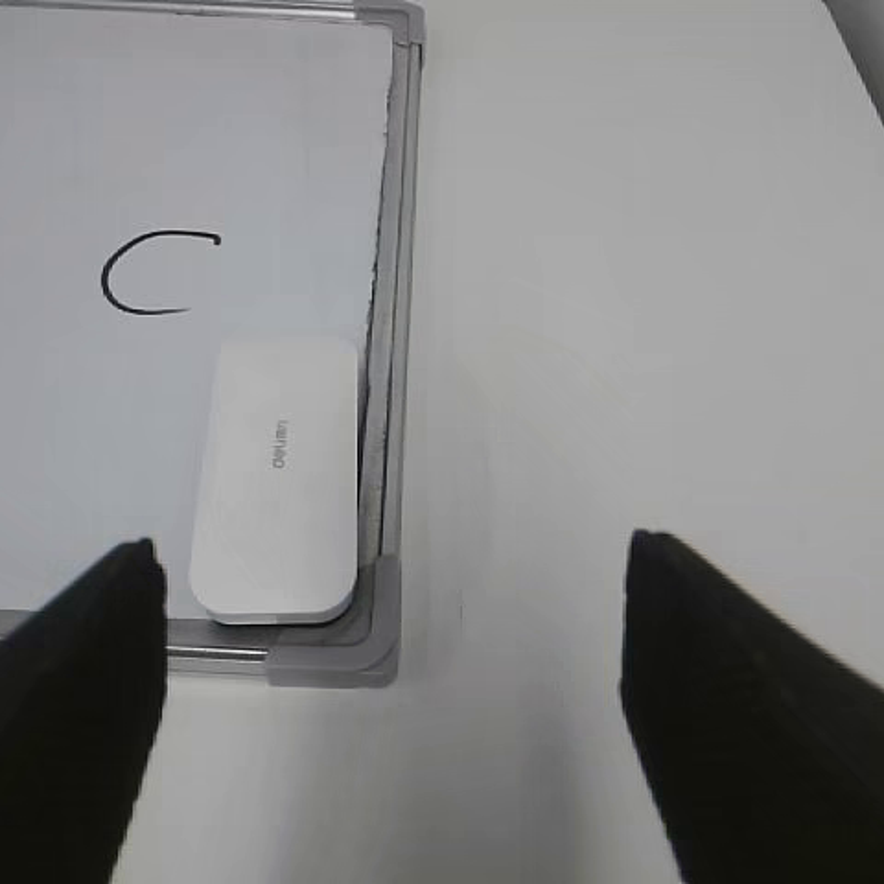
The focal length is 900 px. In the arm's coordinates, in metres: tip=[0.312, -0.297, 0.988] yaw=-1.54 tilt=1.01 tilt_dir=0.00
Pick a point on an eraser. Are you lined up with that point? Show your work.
Eraser: pixel (277, 479)
Spot straight below the gripper: (349, 853)
Error right in the picture ~ -0.033 m
Error up in the picture ~ 0.147 m
Picture right, in the arm's axes = (cos(yaw), sin(yaw)) = (cos(-1.54), sin(-1.54)) = (0.031, -1.000)
Picture up, in the arm's axes = (-sin(yaw), cos(yaw)) = (1.000, 0.031)
Move = error right * picture right + error up * picture up = -0.033 * (0.031, -1.000) + 0.147 * (1.000, 0.031) = (0.146, 0.038) m
New position = tip + move = (0.312, -0.297) + (0.146, 0.038) = (0.458, -0.259) m
Distance to move = sqrt(0.146**2 + 0.038**2) = 0.151 m
Lined up (within 0.02 m)? 0.151 >= 0.02, so no
